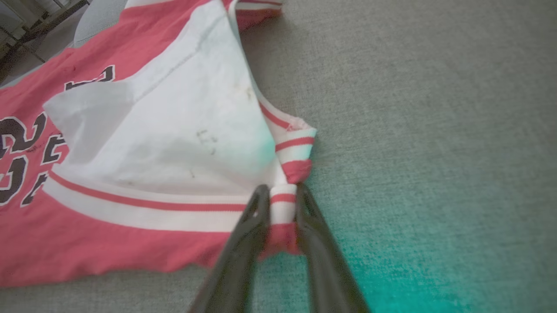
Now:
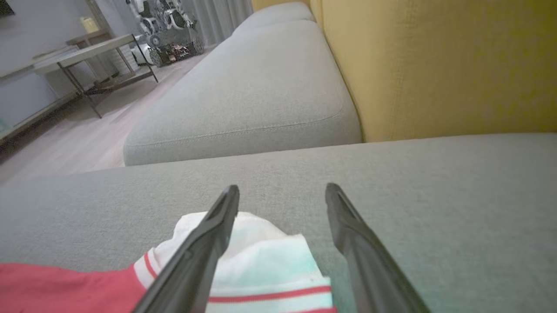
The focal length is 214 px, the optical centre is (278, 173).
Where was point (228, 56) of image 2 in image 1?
out of view
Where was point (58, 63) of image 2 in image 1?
out of view
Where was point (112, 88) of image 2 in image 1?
[46, 27]
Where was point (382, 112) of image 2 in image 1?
out of view
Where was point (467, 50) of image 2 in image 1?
out of view
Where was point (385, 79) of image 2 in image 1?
out of view
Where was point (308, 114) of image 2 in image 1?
out of view
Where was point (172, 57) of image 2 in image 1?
out of view
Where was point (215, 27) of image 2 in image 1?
out of view
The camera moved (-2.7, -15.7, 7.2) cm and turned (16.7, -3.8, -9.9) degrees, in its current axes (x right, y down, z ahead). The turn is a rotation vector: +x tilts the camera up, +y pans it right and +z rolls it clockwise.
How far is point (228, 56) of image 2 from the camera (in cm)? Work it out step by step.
Same point in image 1: out of view, so can't triangulate
Estimated depth ~ 77.8 cm
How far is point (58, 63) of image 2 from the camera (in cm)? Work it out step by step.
Same point in image 1: out of view, so can't triangulate
Estimated depth ~ 145.0 cm
